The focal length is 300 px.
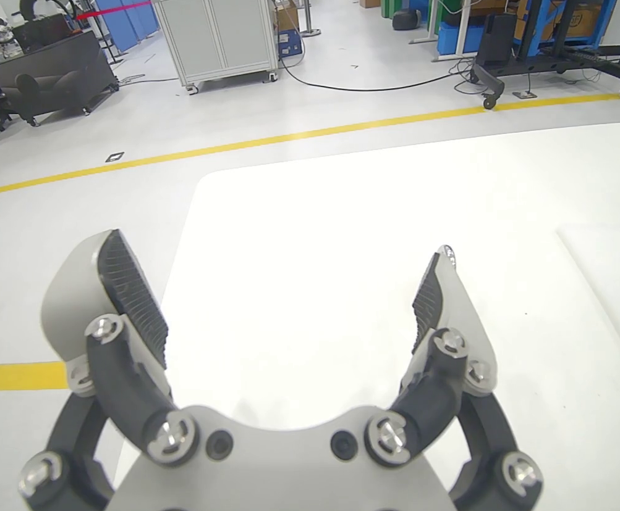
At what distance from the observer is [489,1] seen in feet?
7.193

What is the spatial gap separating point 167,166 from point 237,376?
73.29 inches

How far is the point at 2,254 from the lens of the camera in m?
1.389

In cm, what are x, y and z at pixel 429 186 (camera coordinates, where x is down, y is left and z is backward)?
(-8.5, -14.7, -36.9)

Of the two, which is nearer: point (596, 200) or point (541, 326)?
point (541, 326)

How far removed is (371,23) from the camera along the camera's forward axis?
375.8 cm

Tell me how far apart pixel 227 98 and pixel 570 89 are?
2525 mm

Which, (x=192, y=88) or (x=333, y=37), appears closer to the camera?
(x=192, y=88)

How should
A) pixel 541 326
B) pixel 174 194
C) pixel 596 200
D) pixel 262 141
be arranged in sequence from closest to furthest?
1. pixel 541 326
2. pixel 596 200
3. pixel 174 194
4. pixel 262 141

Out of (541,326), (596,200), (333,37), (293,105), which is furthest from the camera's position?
(333,37)

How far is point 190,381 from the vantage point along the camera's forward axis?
9.50 inches

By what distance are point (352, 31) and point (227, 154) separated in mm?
2971

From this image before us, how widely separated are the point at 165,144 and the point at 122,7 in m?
4.988

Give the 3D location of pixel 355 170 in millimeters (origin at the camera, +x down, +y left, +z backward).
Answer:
(-117, -63, -406)

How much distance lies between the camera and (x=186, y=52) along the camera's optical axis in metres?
2.437

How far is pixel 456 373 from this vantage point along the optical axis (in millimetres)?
80

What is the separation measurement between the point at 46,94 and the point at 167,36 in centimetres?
134.2

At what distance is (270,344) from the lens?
0.258m

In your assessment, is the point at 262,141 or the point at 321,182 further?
the point at 262,141

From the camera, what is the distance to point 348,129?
1.842 meters

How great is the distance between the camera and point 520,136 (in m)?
0.420

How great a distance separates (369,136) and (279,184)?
154.7 cm

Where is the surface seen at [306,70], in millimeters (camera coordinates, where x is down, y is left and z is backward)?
(-1778, 31, -2725)
